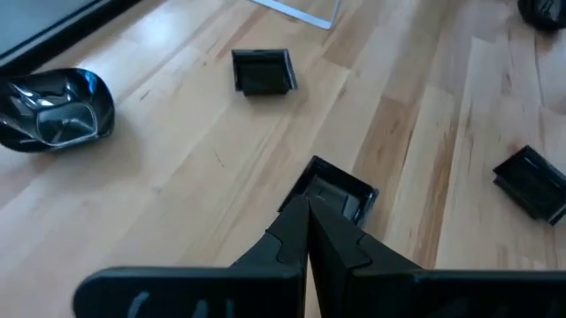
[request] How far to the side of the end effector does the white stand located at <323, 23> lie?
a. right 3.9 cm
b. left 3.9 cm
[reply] a. right 3.9 cm
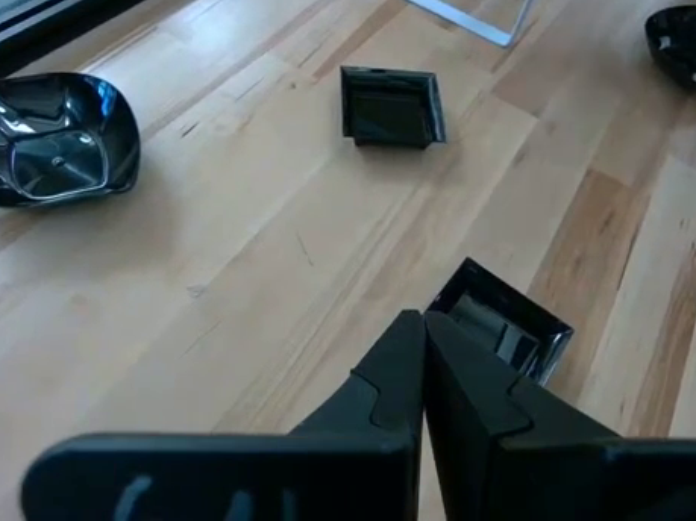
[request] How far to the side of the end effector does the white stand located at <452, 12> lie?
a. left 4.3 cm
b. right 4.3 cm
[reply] b. right 4.3 cm
